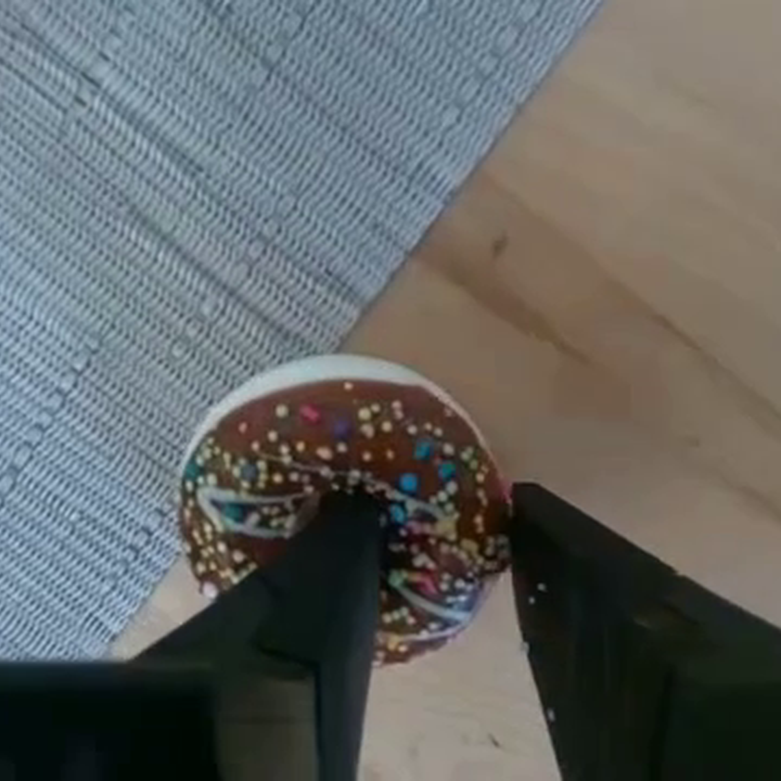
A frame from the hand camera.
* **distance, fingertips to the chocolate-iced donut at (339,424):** 26 millimetres.
